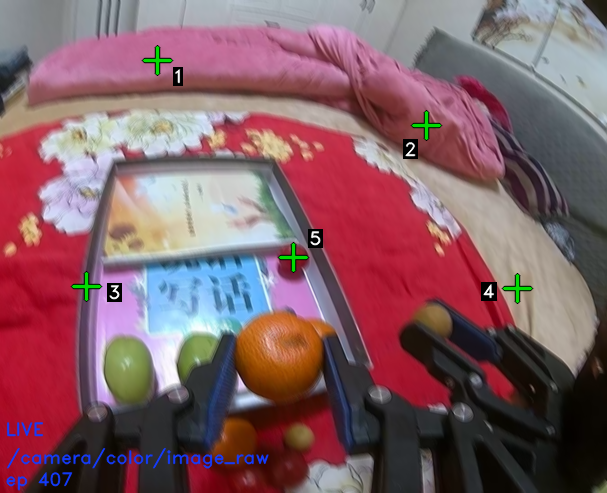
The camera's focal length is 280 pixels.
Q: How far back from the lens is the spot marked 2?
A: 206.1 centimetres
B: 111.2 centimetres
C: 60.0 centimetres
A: C
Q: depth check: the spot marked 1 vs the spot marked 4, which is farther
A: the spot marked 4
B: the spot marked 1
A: B
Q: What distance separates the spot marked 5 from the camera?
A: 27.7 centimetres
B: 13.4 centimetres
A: A
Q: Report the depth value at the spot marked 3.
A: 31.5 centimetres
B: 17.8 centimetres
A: B
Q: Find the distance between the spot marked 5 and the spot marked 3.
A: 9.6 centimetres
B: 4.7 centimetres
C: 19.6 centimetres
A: C
